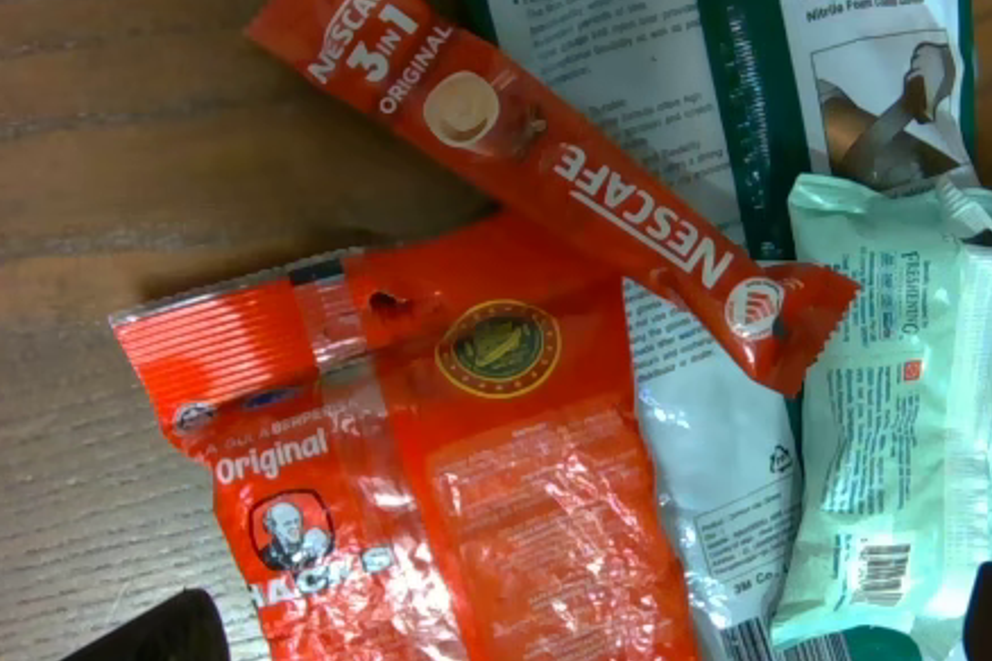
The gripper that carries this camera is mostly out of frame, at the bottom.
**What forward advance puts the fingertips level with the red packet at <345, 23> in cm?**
11.2

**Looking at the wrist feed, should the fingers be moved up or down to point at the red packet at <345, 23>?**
up

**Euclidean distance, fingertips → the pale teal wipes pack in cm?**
13.5

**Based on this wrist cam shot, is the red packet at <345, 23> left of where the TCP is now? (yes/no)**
Yes

